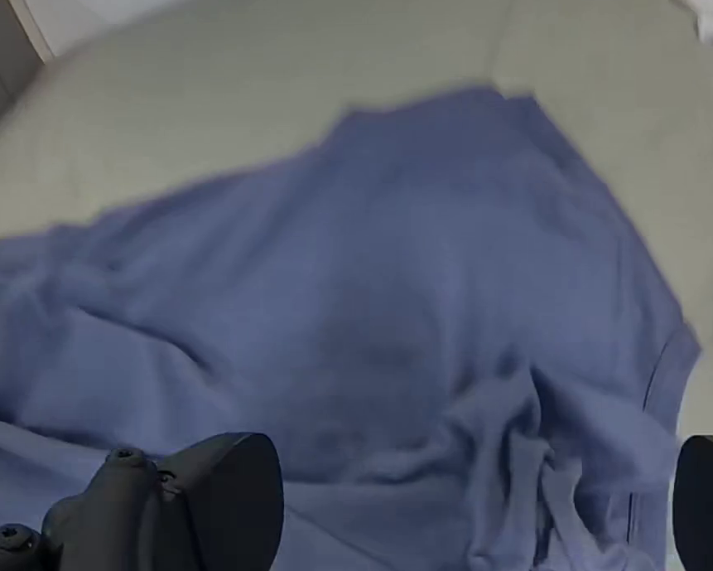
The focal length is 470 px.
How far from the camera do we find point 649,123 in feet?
0.976

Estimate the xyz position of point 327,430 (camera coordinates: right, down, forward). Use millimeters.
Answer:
(-17, 74, 238)

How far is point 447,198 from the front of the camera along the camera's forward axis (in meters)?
0.289

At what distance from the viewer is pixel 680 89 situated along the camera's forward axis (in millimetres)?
310

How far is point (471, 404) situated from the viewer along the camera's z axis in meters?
0.222

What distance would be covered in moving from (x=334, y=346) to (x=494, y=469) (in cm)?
10.8

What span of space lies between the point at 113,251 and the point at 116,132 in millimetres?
254

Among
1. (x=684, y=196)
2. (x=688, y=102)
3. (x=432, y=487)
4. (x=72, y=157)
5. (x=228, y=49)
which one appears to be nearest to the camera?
(x=432, y=487)

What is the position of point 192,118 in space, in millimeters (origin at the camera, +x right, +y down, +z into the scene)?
(-186, -173, 482)

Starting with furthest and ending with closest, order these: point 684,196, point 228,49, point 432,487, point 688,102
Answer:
point 228,49
point 688,102
point 684,196
point 432,487

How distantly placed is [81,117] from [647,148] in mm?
727

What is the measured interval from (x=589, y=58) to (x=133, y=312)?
1.427 ft

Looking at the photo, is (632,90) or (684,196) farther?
(632,90)

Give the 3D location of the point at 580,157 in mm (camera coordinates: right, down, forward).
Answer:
(150, -86, 285)

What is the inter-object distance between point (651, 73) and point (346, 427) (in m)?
0.382

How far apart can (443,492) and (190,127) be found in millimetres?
431

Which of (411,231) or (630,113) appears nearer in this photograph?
(411,231)

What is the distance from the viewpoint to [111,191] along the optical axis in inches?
17.56

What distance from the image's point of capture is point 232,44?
0.587 m

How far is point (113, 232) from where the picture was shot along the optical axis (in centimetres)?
38.0

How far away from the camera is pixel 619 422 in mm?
189

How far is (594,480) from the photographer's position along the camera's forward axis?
185 mm

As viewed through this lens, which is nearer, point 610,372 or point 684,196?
point 610,372
